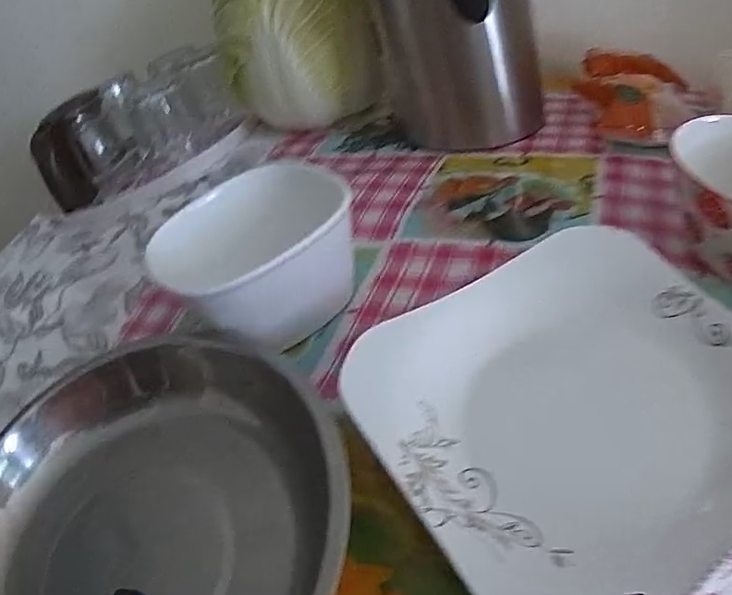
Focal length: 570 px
- depth to the white square plate at (x=587, y=428): 21.7 centimeters.
- direct distance the round steel plate at (x=144, y=548)–the cabbage at (x=292, y=12): 40.7 centimeters.
- depth difference (the cabbage at (x=292, y=12) farther than the round steel plate at (x=144, y=548)): 19.9 centimeters.
- depth of pixel (x=324, y=134): 52.7 centimeters.
- deeper of pixel (x=492, y=212) and pixel (x=183, y=495): Pixel (x=492, y=212).
- nearer of pixel (x=285, y=125) and pixel (x=569, y=219): Pixel (x=569, y=219).
- pixel (x=146, y=393) or pixel (x=391, y=64) in front: Pixel (x=146, y=393).
- 3D distance between pixel (x=391, y=64) and the white square plate at (x=587, y=428): 32.6 centimeters.
